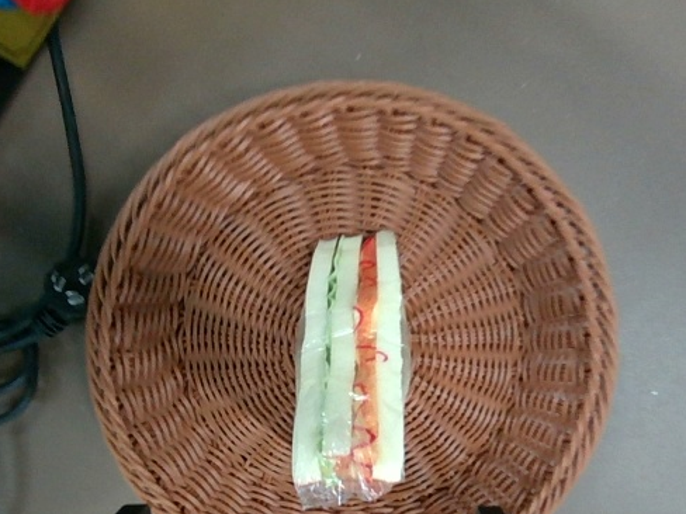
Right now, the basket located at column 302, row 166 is 0.225m from the gripper tips.
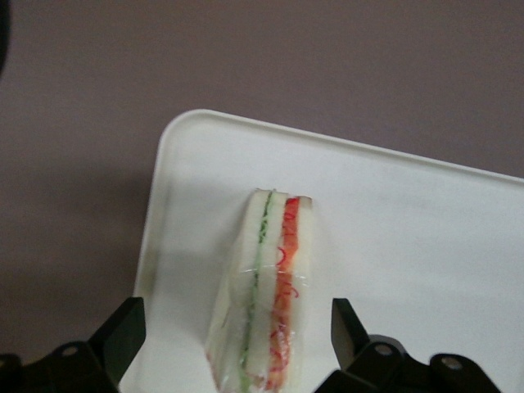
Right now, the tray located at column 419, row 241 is 0.185m from the gripper tips.
